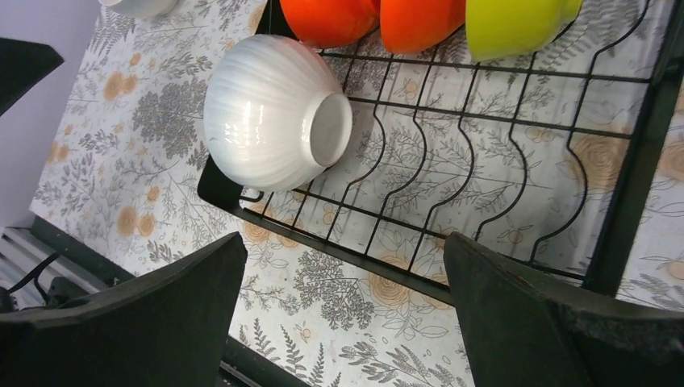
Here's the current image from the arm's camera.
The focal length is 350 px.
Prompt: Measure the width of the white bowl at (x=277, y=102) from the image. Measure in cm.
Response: 10.1

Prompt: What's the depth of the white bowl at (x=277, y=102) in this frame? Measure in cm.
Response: 21.8

